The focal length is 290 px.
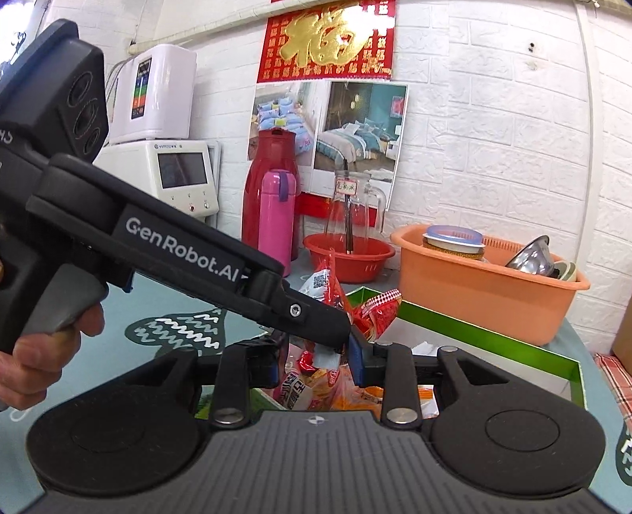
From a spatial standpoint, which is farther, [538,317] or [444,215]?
[444,215]

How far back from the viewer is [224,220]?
0.811 metres

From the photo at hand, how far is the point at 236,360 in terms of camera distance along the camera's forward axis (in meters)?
0.082

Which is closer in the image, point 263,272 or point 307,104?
point 263,272

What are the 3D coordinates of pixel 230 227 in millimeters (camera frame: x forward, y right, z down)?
(807, -238, -81)

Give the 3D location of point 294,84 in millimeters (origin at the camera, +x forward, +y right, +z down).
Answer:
(610, -50, -401)

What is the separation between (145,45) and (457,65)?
3.323 feet

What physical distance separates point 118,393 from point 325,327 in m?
0.073

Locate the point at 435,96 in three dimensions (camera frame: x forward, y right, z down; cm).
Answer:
(50.0, 24.0, -32.4)

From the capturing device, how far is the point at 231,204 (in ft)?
2.579

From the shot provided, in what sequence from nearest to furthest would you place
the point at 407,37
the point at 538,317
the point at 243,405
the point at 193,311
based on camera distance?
the point at 243,405, the point at 538,317, the point at 193,311, the point at 407,37

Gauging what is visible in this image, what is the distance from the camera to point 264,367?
9.2cm

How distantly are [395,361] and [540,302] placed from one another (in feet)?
1.086

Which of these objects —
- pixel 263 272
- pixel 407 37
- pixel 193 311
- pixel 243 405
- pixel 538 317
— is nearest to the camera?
pixel 243 405

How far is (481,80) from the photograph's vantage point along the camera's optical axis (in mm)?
447

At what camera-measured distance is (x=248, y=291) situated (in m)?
0.094

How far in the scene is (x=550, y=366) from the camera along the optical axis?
0.206 meters

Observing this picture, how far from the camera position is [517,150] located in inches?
17.88

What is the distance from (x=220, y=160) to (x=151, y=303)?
0.509 m

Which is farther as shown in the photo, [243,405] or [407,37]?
[407,37]

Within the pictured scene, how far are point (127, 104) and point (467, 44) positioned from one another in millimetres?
857

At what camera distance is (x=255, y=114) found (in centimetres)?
66.9

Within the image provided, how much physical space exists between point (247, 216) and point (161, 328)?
1.074 ft
